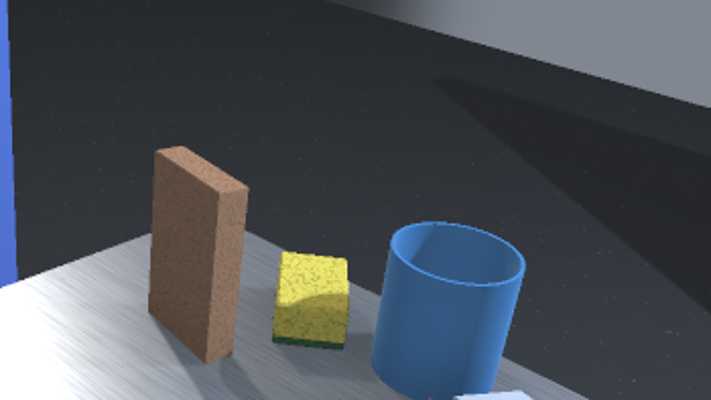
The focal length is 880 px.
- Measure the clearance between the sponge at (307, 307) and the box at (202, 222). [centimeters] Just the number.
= 3.8
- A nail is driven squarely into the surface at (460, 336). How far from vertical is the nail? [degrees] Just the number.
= 90
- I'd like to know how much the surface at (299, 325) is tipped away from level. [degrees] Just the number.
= 89
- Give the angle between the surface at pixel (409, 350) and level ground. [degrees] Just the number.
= 90
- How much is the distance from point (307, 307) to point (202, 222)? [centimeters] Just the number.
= 11.7
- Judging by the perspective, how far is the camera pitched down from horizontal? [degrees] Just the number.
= 24
